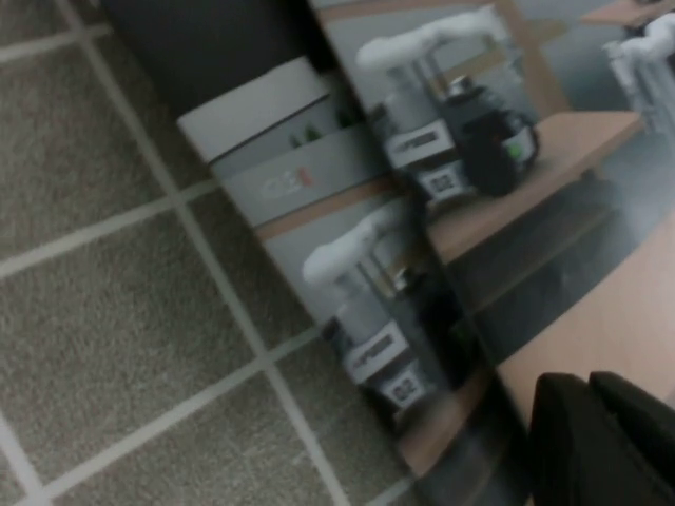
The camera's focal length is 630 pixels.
Q1. What depth does the camera see pixel [207, 287] at (centimetres)? Leave out the unit.
A1. 11.5

Q2. At what distance from the camera does pixel [69, 485] appear (centimetres)? Leave out the unit.
A2. 9.8

Q3. how far away is pixel [88, 115] from the camera in this shot
I need it in centimetres. Leave out the unit.
A3. 11.1

